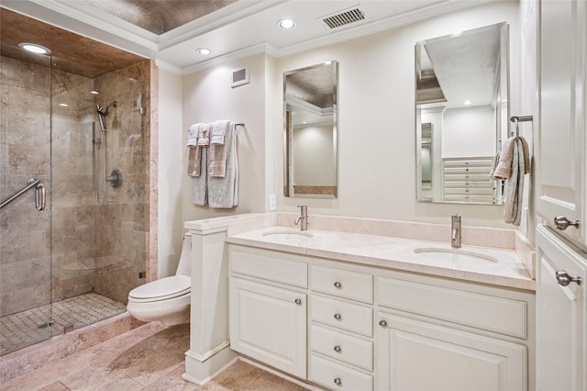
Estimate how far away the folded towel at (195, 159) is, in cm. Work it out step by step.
Opposite edges: (197, 146), (195, 177)
Real size: about 27.1 cm
Apparent size = sqrt((197 - 195)^2 + (177 - 146)^2) = 31 px
Focal length: about 300 px
Depth = focal length * real size / apparent size = 300 * 27.1 / 31 = 262.3 cm
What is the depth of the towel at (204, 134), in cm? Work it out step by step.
Opposite edges: (204, 123), (203, 146)
Real size: about 20.0 cm
Apparent size = sqrt((204 - 203)^2 + (146 - 123)^2) = 23 px
Depth = focal length * real size / apparent size = 300 * 20.0 / 23 = 260.9 cm
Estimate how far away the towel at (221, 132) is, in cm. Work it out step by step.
Opposite edges: (220, 120), (220, 144)
Real size: about 19.9 cm
Apparent size = 144 - 120 = 24 px
Depth = focal length * real size / apparent size = 300 * 19.9 / 24 = 248.8 cm
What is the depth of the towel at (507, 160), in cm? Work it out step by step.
Opposite edges: (508, 137), (508, 178)
Real size: about 17.6 cm
Apparent size = 178 - 137 = 41 px
Depth = focal length * real size / apparent size = 300 * 17.6 / 41 = 128.8 cm
